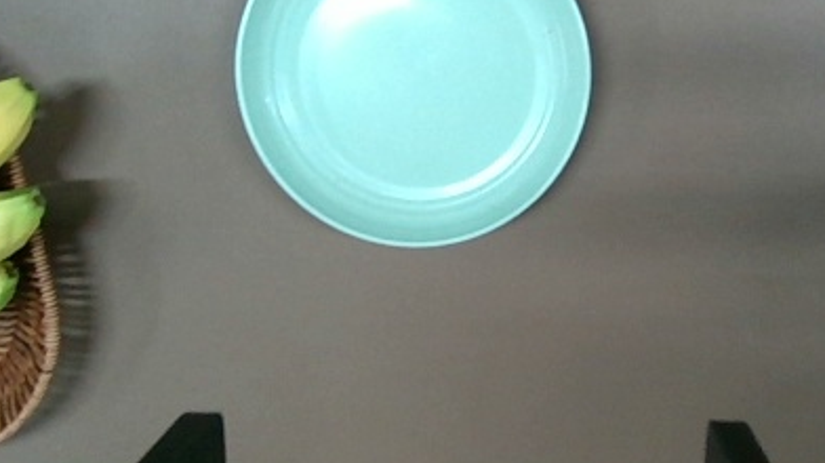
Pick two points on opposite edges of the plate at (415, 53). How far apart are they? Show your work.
Actual size ≈ 19.9 cm
Edges: (236, 69), (590, 69)
Apparent size = 590 − 236 = 354 px
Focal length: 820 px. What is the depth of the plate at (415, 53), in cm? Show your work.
Depth = focal length × actual size ÷ apparent size = 820 × 19.9 ÷ 354 = 46.1 cm
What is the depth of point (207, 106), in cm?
48.5
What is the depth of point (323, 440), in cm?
53.1
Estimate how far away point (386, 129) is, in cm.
48.3
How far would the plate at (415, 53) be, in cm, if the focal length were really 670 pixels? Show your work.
Depth = focal length × actual size ÷ apparent size = 670 × 19.9 ÷ 354 = 37.7 cm
